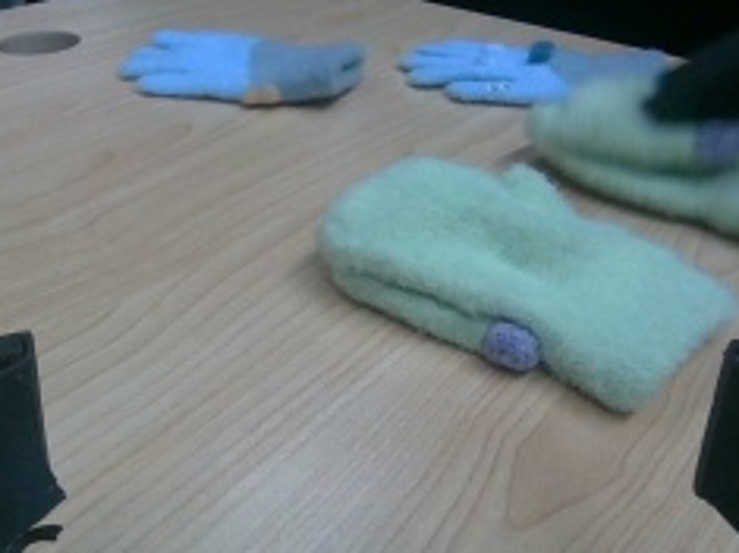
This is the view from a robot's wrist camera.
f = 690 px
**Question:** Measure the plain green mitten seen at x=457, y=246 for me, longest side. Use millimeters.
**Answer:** 106 mm

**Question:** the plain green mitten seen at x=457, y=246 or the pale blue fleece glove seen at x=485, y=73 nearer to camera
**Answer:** The plain green mitten

